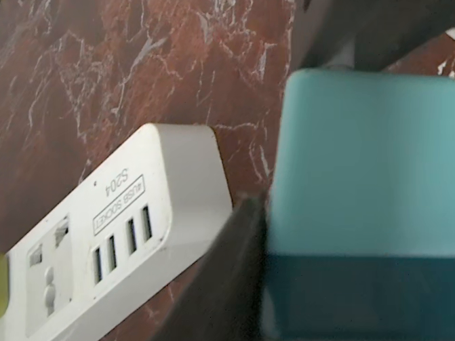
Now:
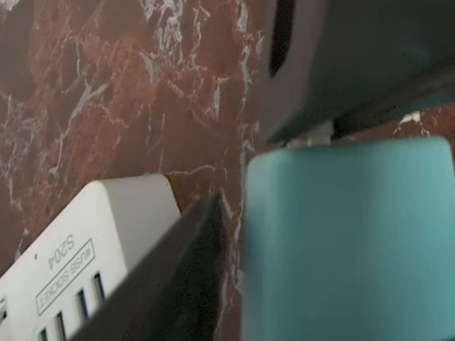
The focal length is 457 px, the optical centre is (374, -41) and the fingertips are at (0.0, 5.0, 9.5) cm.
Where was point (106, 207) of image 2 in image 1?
[158, 148]
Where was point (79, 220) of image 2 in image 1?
[133, 157]
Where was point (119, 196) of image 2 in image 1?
[169, 140]
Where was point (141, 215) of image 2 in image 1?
[187, 161]
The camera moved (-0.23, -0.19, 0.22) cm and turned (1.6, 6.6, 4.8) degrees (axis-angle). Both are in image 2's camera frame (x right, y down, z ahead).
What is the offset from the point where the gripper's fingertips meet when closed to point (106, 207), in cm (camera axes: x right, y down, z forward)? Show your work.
In image 1: (158, 148)
Lens distortion: small, but non-square pixels can throw off triangulation
Estimated depth ≈ 17.4 cm
Right of the camera ≈ -10.2 cm
Down from the camera ≈ 8.9 cm
Offset = (right, down, depth) - fingertips = (-10.2, 8.9, 17.4) - (0.0, 5.0, 9.5) = (-10.2, 3.9, 7.9) cm
Between the fingers? no
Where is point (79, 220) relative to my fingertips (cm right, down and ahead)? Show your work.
In image 1: (133, 157)
Lens distortion: small, but non-square pixels can throw off triangulation
Estimated depth ≈ 17.8 cm
Right of the camera ≈ -11.5 cm
Down from the camera ≈ 9.5 cm
Offset = (right, down, depth) - fingertips = (-11.5, 9.5, 17.8) - (0.0, 5.0, 9.5) = (-11.5, 4.5, 8.3) cm
Between the fingers? no
